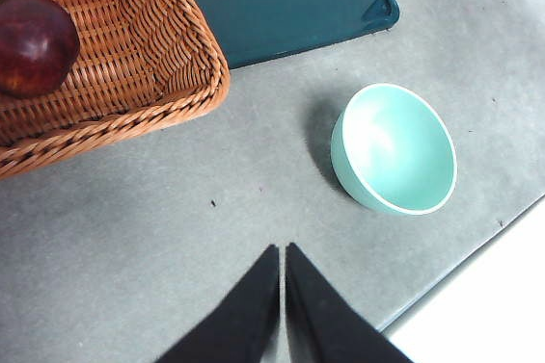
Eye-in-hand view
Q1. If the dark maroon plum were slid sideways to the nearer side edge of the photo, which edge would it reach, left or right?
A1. Left.

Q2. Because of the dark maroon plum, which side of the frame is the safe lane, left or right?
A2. Right.

